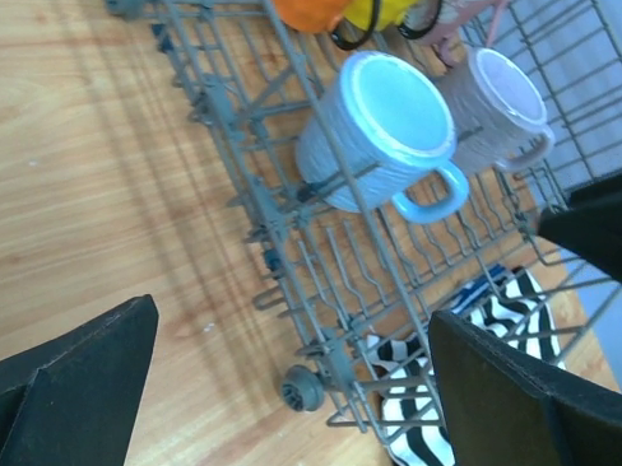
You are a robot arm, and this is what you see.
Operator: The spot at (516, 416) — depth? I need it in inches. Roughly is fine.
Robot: 4 inches
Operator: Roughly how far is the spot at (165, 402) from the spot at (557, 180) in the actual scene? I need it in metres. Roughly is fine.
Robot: 0.57 metres
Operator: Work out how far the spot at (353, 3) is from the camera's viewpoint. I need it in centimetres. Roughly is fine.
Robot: 48 centimetres
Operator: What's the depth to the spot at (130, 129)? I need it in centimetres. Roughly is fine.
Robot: 37 centimetres
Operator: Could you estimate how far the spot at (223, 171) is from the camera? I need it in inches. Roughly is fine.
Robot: 16 inches
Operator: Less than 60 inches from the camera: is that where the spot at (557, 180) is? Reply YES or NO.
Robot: YES
